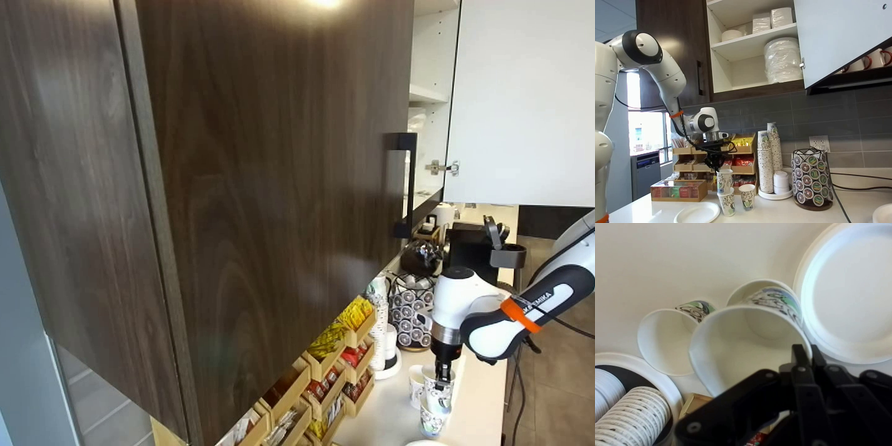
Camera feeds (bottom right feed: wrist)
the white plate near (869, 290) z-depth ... 32.9 centimetres.
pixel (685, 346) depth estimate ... 36.3 centimetres.
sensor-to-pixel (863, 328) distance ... 35.1 centimetres.
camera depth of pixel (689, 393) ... 44.3 centimetres.
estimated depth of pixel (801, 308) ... 33.7 centimetres.
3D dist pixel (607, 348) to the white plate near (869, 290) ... 45.3 centimetres.
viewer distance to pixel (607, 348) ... 42.9 centimetres.
